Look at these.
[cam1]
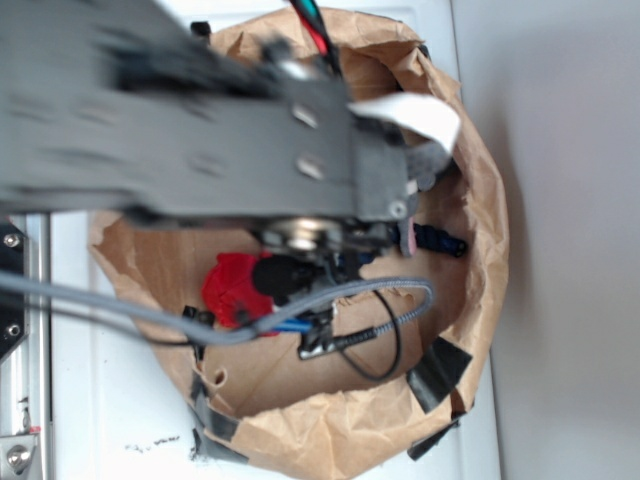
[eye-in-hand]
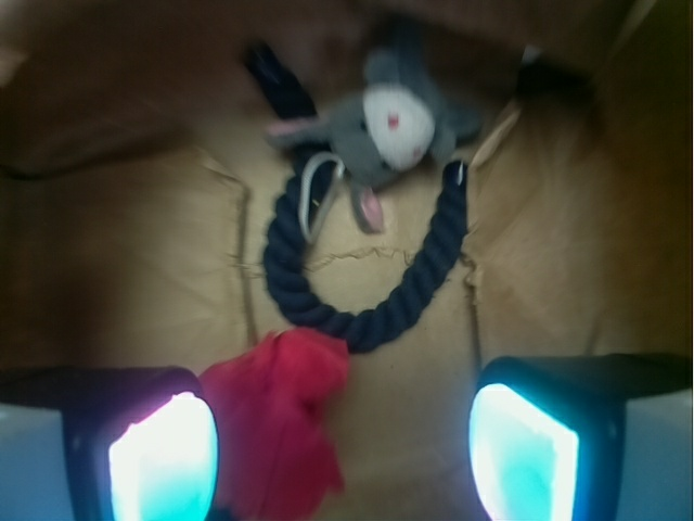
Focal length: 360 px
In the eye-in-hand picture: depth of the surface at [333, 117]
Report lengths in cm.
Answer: 14.1
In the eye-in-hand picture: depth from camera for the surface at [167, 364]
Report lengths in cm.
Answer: 16.0
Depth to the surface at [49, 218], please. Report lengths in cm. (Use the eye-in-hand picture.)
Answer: 15.7
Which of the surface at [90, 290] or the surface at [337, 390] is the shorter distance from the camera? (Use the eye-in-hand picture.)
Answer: surface at [337, 390]
